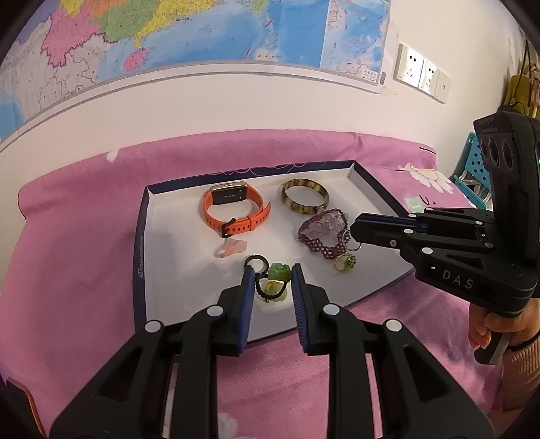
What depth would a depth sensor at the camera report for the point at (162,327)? About 65 millimetres.
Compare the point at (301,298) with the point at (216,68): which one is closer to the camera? The point at (301,298).
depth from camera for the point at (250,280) About 105 millimetres.
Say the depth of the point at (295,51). About 237 millimetres.
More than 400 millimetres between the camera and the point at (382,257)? No.
